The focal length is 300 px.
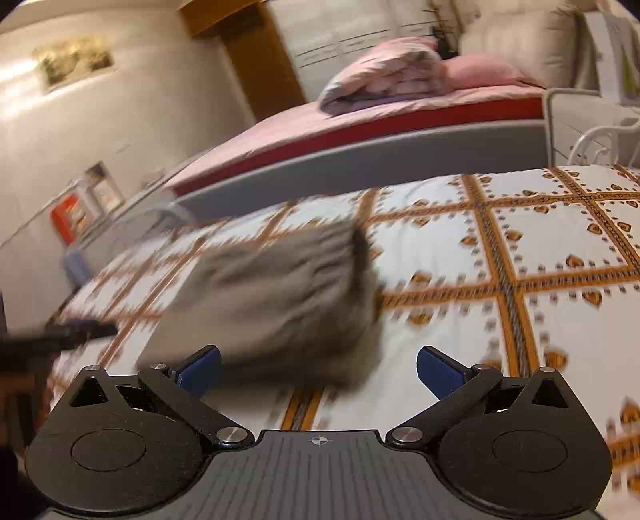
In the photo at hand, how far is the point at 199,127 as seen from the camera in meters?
3.225

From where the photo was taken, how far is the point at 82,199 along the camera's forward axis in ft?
6.097

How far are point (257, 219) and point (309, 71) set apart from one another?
3.545m

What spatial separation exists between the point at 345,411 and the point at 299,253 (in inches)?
7.51

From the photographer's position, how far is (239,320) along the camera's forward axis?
1.049 feet

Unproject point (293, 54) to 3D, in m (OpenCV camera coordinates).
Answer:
(-0.336, -2.867, 3.060)

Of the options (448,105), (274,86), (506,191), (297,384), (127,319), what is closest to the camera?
(297,384)

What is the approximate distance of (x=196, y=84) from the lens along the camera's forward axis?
122.70 inches

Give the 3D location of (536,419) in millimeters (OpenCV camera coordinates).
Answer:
(52, 34, 51)

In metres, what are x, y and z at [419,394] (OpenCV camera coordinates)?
(0.085, 0.100, 0.231)

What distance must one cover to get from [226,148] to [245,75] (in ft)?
9.895

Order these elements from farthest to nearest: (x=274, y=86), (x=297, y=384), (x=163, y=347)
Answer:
1. (x=274, y=86)
2. (x=163, y=347)
3. (x=297, y=384)

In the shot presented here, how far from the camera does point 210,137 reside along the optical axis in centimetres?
340.1

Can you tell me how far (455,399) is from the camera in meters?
0.069

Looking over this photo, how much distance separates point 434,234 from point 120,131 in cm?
309.7

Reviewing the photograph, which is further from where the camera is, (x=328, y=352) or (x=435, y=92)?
(x=435, y=92)

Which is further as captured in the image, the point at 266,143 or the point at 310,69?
the point at 310,69

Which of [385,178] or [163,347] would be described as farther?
[385,178]

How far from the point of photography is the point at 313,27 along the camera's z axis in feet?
9.090

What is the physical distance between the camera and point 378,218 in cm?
48.8

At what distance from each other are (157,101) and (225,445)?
3.714 m

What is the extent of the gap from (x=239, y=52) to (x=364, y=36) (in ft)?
6.168

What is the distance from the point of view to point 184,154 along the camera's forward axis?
3007 millimetres
